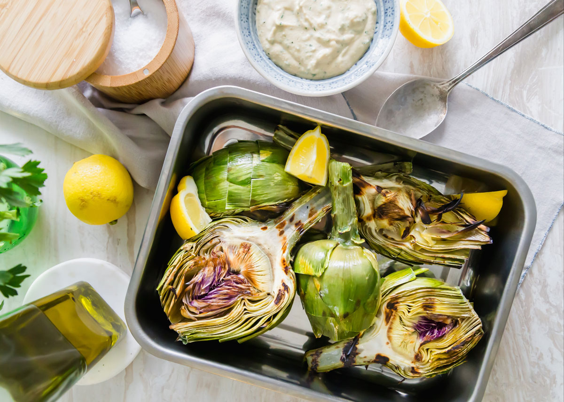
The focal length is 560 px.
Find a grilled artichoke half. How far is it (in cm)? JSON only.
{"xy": [409, 216], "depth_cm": 45.4}
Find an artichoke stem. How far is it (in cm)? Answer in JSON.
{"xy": [343, 204], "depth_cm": 45.5}
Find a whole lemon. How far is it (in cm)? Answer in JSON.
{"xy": [98, 190], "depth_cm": 47.7}
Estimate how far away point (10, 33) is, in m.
0.442
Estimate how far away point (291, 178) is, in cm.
46.8
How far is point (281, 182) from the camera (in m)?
0.463
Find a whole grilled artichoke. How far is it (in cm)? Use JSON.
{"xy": [339, 269], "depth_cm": 43.8}
